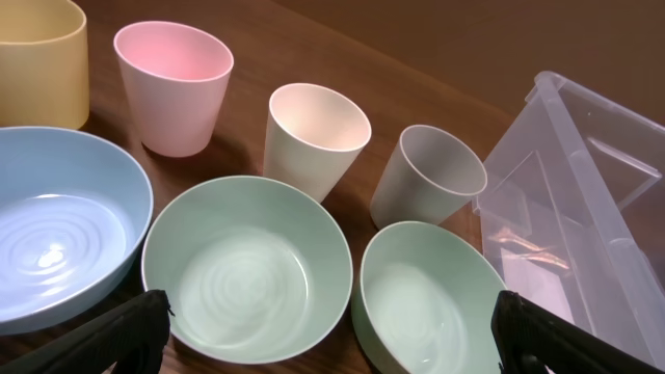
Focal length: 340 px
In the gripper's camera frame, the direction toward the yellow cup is up.
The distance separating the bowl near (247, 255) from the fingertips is 6 inches.
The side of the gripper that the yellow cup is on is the left.
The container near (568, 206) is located 9 inches from the end effector's fingertips.
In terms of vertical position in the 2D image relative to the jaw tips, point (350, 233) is further up.
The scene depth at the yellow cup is 8 inches.
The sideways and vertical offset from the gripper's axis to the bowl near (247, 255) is 2 inches left and 3 inches down.
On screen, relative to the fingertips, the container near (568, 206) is higher.
